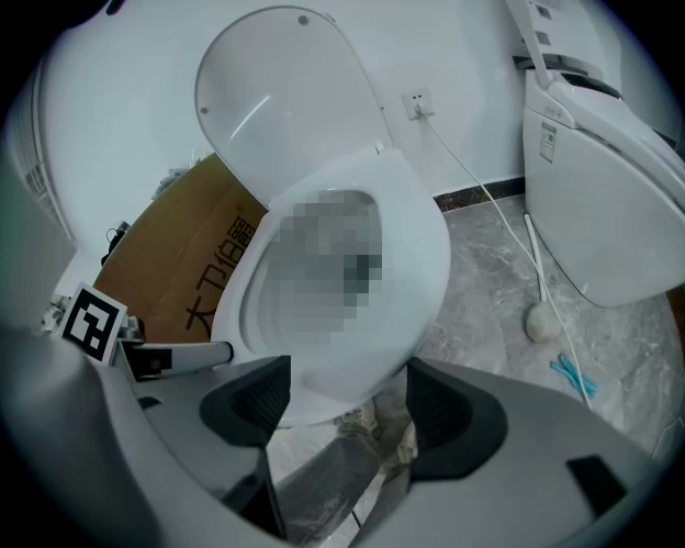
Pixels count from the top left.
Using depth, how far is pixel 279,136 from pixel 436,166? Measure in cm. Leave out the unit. 53.0
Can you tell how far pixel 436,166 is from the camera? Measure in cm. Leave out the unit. 49.2
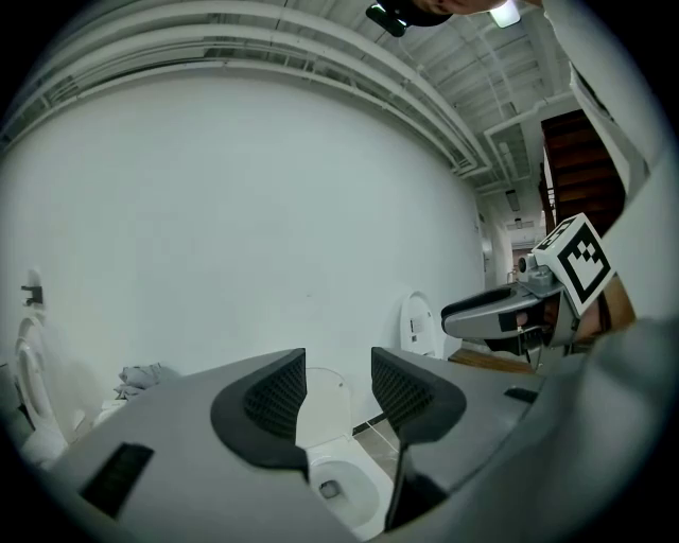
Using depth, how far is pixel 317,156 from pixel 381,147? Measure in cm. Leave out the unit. 62.3
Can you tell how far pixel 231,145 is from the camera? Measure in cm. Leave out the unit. 60.0
